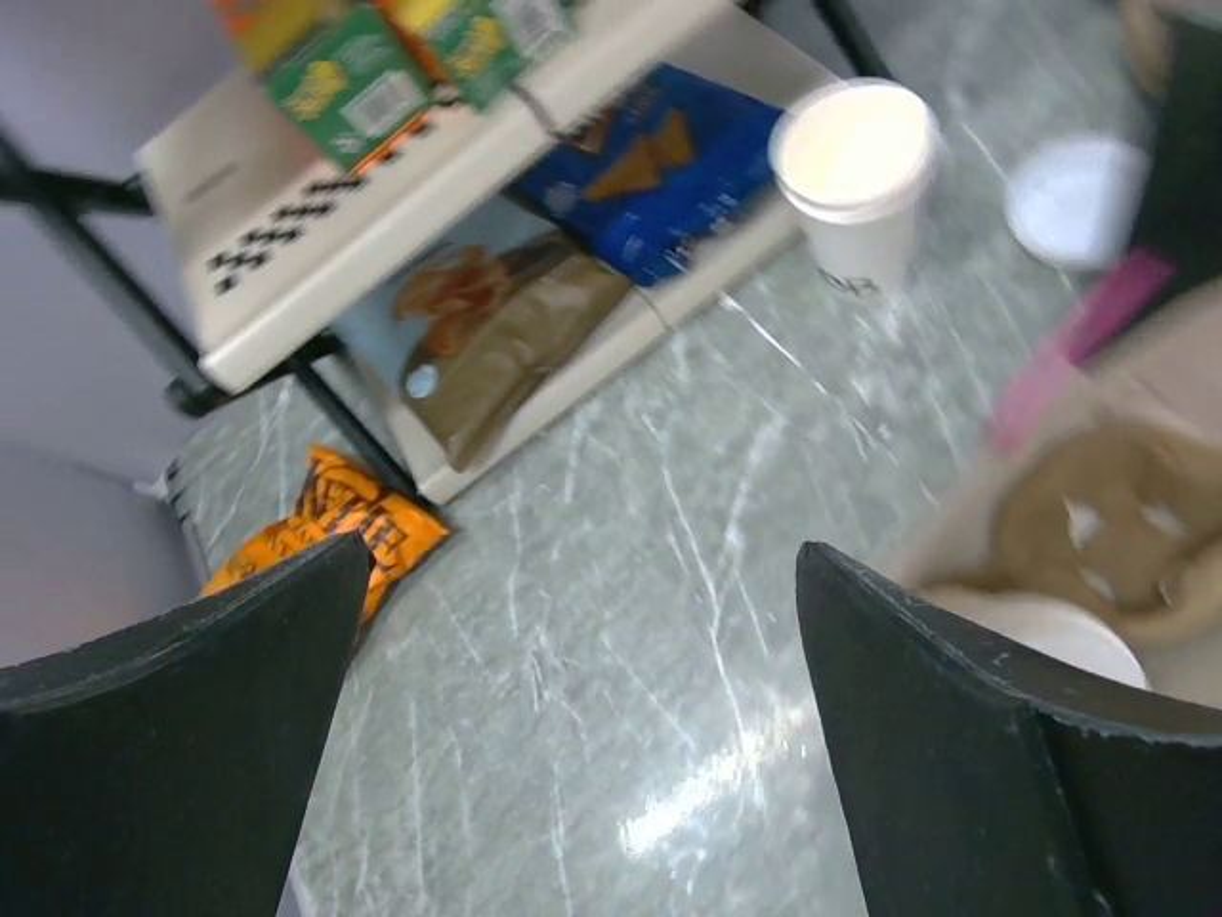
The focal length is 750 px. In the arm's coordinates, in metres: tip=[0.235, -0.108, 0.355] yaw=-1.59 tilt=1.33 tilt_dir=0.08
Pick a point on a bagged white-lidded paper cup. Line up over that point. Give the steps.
Bagged white-lidded paper cup: pixel (854, 148)
Going straight down, the gripper lands at: (807, 726)
Gap right in the image ≈ 0.073 m
Gap up in the image ≈ 0.309 m
Image right, in the arm's axes = (cos(yaw), sin(yaw)) = (cos(-1.59), sin(-1.59)) = (-0.019, -1.000)
Image up, in the arm's axes = (-sin(yaw), cos(yaw)) = (1.000, -0.019)
Move = gap right × image right + gap up × image up = 0.073 × (-0.019, -1.000) + 0.309 × (1.000, -0.019) = (0.308, -0.079) m
Goal = tip + move = (0.235, -0.108) + (0.308, -0.079) = (0.543, -0.187) m
Length of the move = √(0.308² + (-0.079)²) = 0.318 m
Lined up before moving (within 0.02 m)? 0.318 ≥ 0.02, so no
